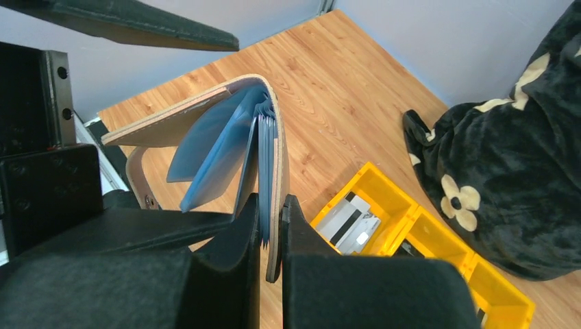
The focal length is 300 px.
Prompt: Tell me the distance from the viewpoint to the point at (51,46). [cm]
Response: 46.3 cm

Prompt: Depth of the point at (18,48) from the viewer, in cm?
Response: 12.8 cm

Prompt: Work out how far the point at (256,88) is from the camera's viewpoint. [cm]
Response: 12.2 cm

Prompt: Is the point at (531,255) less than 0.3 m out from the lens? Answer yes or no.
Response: no

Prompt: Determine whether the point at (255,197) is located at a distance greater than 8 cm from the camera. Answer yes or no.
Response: yes

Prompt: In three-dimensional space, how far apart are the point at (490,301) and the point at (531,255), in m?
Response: 0.114 m

